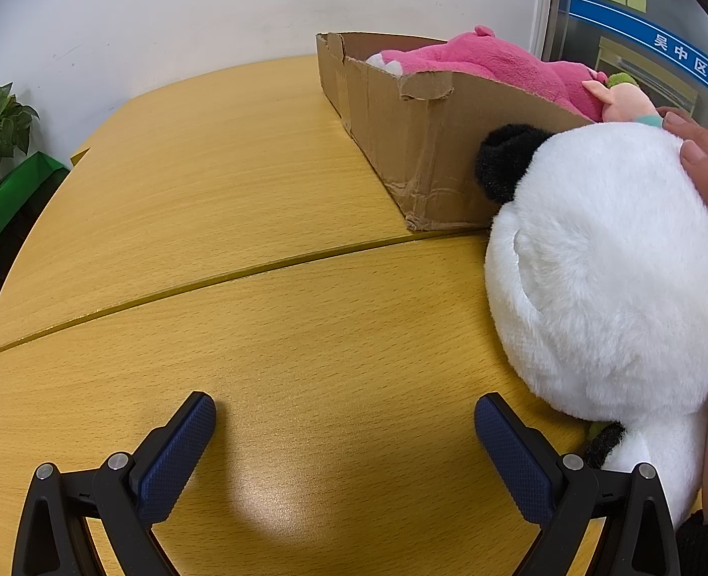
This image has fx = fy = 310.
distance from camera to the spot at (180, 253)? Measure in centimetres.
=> The camera is 17.3 centimetres from the spot at (180, 253).
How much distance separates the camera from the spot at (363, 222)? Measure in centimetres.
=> Looks like 19.2 centimetres.
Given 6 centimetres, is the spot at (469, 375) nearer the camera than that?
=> No
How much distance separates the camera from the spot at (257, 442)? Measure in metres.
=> About 0.107 metres from the camera.
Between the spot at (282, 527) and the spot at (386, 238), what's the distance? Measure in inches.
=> I get 6.2 inches.
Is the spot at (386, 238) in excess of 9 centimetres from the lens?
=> Yes
